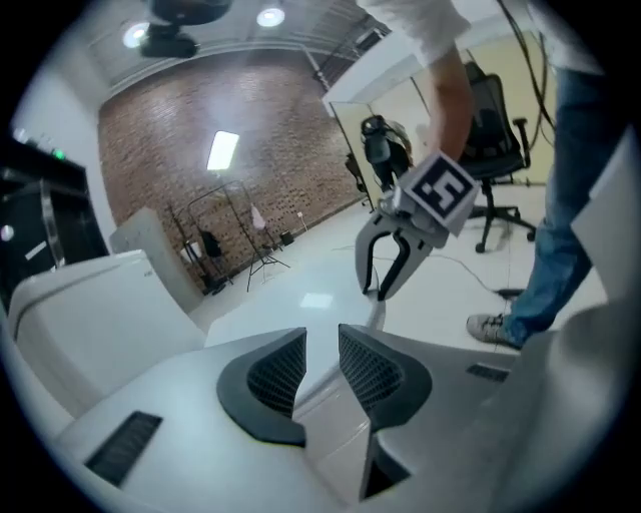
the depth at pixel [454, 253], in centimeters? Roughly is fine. 77
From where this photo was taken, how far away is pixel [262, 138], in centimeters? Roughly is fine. 256
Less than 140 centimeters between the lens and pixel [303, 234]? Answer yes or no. no
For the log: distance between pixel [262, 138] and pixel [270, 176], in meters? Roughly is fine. 0.86
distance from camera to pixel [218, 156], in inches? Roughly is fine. 48
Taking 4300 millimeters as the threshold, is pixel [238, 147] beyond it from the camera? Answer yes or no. no
